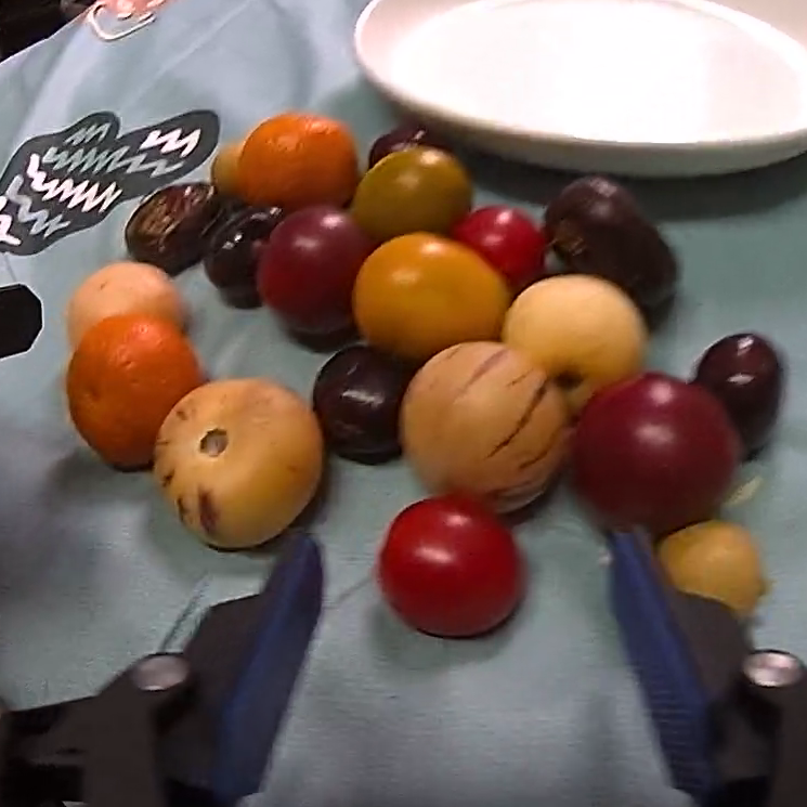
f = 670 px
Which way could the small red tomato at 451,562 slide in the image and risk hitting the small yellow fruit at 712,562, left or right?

Right.

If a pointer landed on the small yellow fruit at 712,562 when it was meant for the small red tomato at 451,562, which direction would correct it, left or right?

Left.

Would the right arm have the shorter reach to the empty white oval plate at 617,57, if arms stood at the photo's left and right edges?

Yes.

